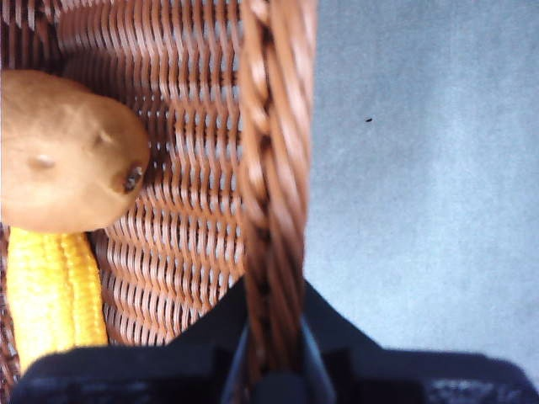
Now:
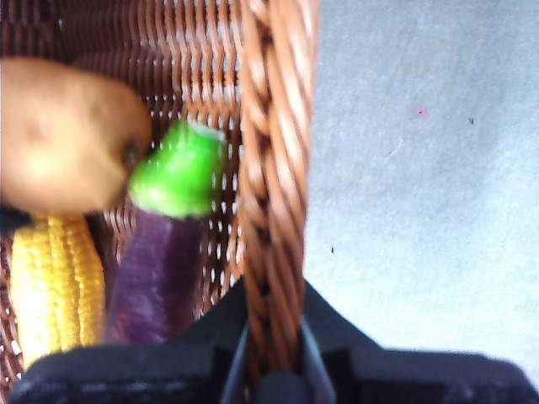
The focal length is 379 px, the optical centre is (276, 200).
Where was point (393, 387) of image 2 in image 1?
on the gripper
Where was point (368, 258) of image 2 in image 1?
hidden
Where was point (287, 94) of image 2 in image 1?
moved
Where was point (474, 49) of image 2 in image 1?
hidden
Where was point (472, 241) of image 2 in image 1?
[331, 234]
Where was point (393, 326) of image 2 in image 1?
hidden
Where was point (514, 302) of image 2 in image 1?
[380, 280]
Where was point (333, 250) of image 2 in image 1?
hidden
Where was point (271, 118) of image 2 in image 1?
moved
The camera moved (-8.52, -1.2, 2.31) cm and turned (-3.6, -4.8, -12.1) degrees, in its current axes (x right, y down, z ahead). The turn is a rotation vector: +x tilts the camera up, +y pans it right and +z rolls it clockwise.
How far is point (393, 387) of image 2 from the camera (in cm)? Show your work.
Same point in image 1: it moves with the camera, so can't triangulate
Estimated depth ≈ 5.4 cm
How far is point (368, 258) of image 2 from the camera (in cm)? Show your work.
Same point in image 1: hidden, so can't triangulate
Estimated depth ≈ 32.9 cm
